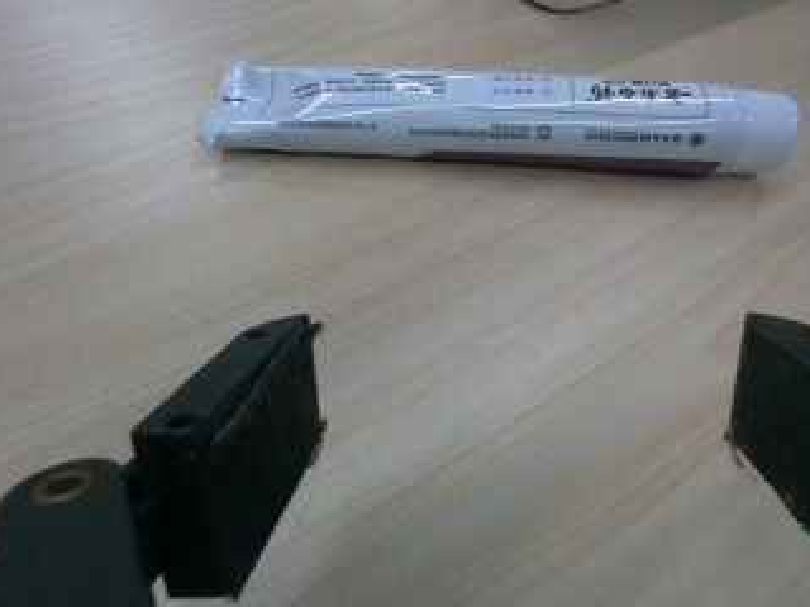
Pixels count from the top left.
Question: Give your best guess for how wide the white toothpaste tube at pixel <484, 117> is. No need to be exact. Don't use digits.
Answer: thirty millimetres

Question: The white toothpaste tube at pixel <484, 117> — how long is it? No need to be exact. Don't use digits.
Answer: two hundred millimetres

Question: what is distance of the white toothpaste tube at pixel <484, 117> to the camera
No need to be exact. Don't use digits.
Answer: one hundred eighty millimetres

